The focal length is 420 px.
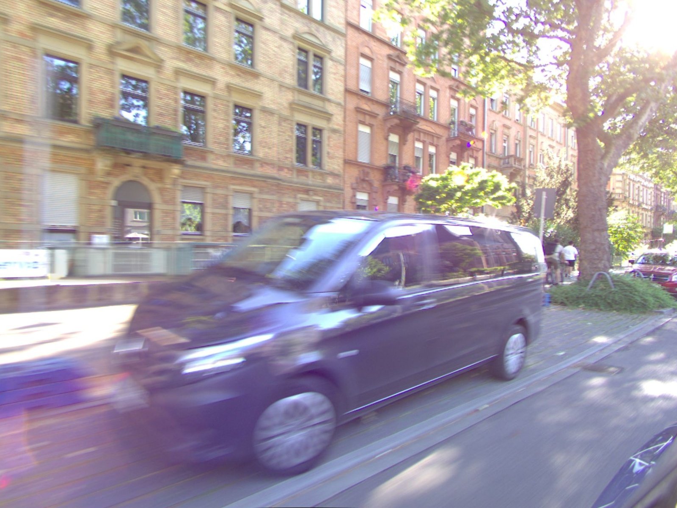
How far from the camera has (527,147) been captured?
1478 inches

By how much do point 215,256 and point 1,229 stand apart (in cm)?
1165

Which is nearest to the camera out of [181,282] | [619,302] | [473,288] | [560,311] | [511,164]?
[181,282]

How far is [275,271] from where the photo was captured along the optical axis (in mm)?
3309

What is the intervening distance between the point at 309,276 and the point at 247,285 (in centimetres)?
48

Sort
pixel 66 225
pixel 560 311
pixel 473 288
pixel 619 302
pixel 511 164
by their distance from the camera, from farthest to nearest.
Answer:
pixel 511 164 > pixel 66 225 > pixel 619 302 > pixel 560 311 > pixel 473 288

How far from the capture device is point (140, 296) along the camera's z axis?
129 inches

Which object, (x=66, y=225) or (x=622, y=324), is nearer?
(x=622, y=324)

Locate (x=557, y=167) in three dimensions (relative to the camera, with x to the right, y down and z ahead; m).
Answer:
(15.11, -5.83, 30.40)

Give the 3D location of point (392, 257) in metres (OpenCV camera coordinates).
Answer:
(0.55, 0.03, 4.34)

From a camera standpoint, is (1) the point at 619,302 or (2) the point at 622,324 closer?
(2) the point at 622,324

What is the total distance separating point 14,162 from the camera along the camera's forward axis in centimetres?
1192

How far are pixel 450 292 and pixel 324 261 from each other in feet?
4.57

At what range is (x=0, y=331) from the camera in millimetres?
5795

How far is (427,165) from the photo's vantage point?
27.4m

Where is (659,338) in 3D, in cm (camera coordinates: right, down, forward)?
(567, 143, 793)

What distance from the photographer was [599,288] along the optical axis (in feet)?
38.3

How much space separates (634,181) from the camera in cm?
6367

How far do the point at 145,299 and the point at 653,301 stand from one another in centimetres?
1233

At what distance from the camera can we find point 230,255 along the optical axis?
416 cm

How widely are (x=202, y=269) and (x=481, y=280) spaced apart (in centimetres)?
279

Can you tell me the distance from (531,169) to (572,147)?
1070 centimetres

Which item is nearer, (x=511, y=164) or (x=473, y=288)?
(x=473, y=288)
